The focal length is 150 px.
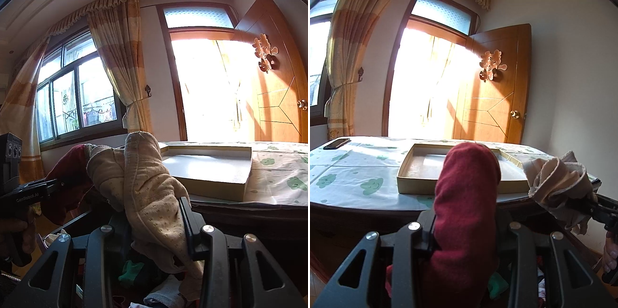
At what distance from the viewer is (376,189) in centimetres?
22.0

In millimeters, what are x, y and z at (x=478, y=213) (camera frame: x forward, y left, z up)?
(78, -8, -34)

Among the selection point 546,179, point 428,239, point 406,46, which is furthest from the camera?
point 406,46

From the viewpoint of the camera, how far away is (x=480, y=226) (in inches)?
2.86

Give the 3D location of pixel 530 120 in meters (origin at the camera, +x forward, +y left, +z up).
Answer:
(1.076, -0.535, 0.281)

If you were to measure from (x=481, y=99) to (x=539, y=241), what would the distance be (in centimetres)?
136.5

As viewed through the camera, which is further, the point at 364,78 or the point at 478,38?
the point at 478,38

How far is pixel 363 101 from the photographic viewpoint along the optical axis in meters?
0.913

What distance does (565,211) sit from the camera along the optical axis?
13.0 centimetres

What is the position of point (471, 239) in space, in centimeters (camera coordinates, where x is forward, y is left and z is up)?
(6.8, -0.4, -4.5)

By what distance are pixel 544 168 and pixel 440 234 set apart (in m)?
0.119

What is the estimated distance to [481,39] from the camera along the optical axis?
3.865 ft

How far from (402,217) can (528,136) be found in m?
1.132

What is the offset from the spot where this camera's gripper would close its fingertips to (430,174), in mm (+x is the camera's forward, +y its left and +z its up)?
(188, 76, -2)

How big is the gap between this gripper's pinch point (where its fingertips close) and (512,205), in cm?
15.7

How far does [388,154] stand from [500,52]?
4.192 ft

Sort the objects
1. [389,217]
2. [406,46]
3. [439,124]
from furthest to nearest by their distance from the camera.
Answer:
[439,124], [406,46], [389,217]

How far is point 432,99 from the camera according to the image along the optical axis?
2924 millimetres

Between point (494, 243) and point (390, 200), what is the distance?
18.7cm

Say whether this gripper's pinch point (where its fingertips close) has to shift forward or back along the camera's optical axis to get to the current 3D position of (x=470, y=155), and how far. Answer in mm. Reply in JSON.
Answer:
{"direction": "back", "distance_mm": 27}

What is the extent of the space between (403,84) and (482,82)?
1934mm

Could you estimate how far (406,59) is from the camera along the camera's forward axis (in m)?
2.273

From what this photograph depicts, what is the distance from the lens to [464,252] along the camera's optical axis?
63 mm

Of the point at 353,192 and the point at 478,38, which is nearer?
the point at 353,192

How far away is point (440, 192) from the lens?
0.089 meters

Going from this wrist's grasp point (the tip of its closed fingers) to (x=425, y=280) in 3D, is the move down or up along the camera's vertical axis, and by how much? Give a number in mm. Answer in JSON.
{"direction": "down", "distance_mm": 29}

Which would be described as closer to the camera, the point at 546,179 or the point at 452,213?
the point at 452,213
